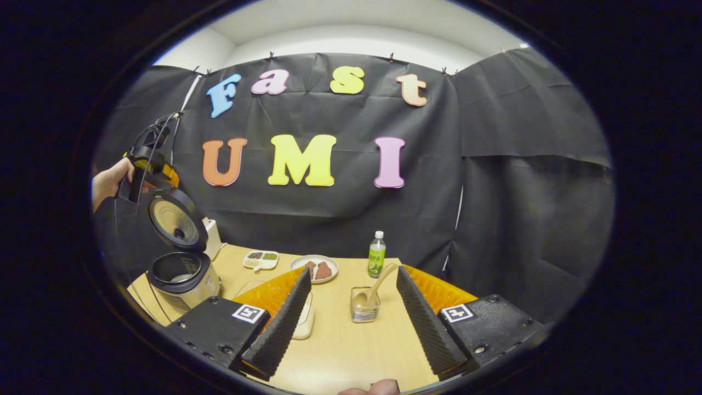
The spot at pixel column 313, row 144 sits 34.7 in from the camera.
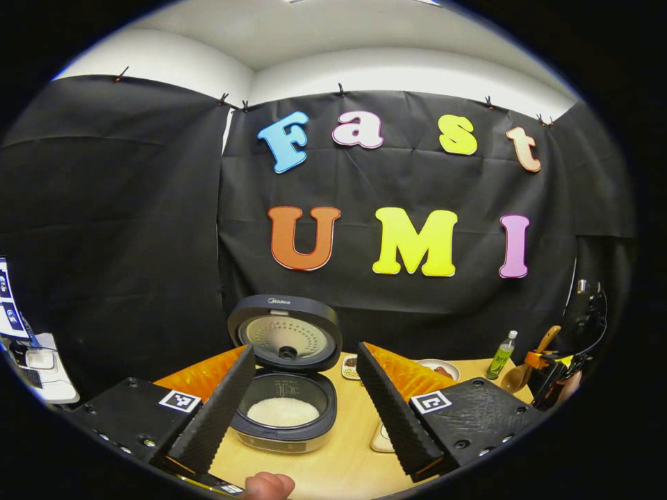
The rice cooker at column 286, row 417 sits 13.9 in from the camera.
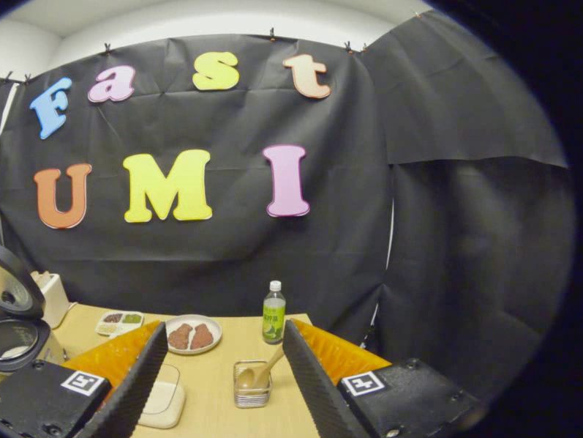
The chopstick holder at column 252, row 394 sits 13.3 in from the camera.
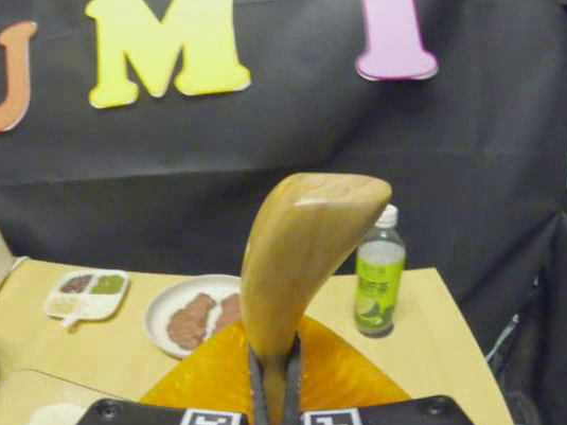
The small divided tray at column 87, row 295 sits 21.5 in from the camera.
